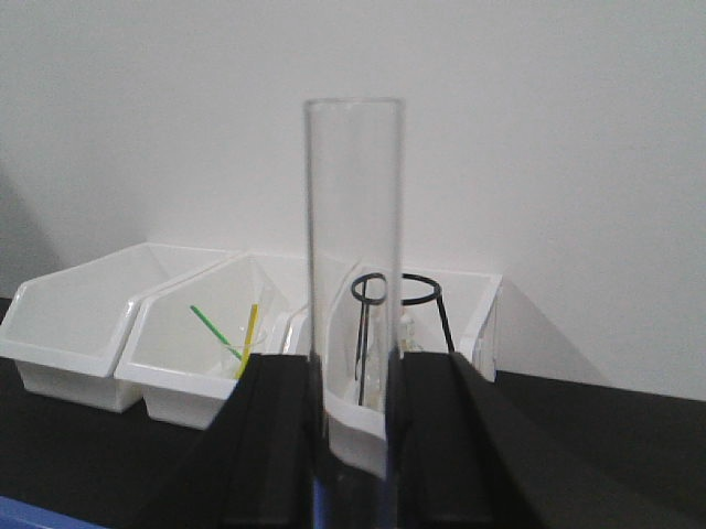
[request] Is the spot at (195, 398) nearer to the camera than the tube at (353, 219), or the other way round?
[reply] the tube at (353, 219)
[request] Distance from the tube at (353, 219) to the spot at (597, 195)? Measure in cm.
[reply] 49.5cm
[request] Compute the depth of the spot at (515, 244) in camera coordinates. Measure in cm.
[reply] 57.7cm
[request] Tell me how far it is between the spot at (635, 438) and the spot at (521, 310). Measure in cm.
[reply] 15.9cm
[request] how far apart the spot at (515, 244) and the spot at (195, 398)
Measure in cm.
[reply] 35.1cm
[request] Taking depth into account, what's the distance between the spot at (171, 494) and the spot at (677, 284)? Measure in cm.
[reply] 56.9cm
[request] is the camera less than 40cm away from the spot at (521, 310)
Write 1 for yes and 0 for no.
[reply] 0
[request] Camera-to-spot at (597, 195) range? Measure in cm.
[reply] 53.8cm
